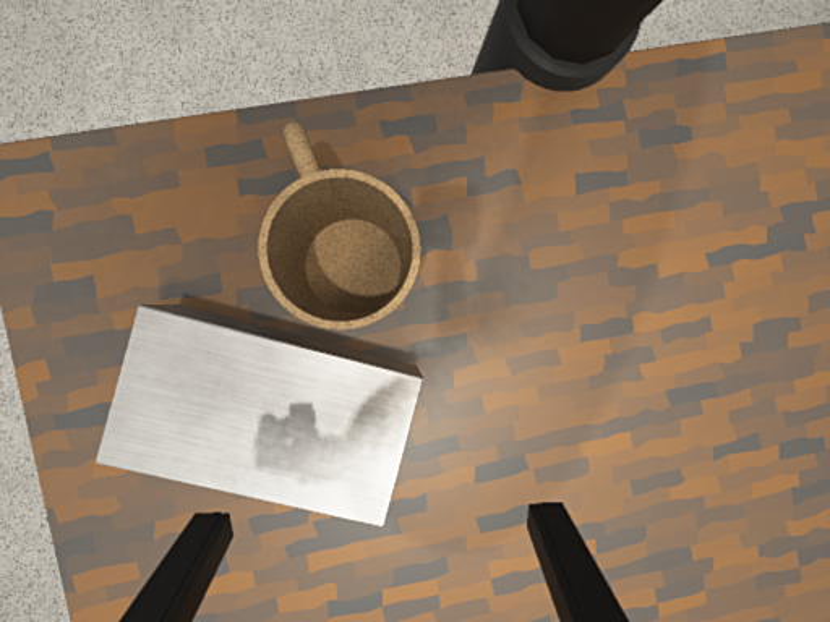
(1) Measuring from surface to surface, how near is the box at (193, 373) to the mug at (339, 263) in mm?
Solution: ~17 millimetres.
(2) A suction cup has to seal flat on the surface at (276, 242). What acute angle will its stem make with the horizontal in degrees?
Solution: ~1 degree.
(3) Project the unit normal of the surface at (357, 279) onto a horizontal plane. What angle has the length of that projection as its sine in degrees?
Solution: ~0 degrees.
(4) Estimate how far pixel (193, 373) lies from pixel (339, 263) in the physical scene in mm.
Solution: ~102 millimetres.
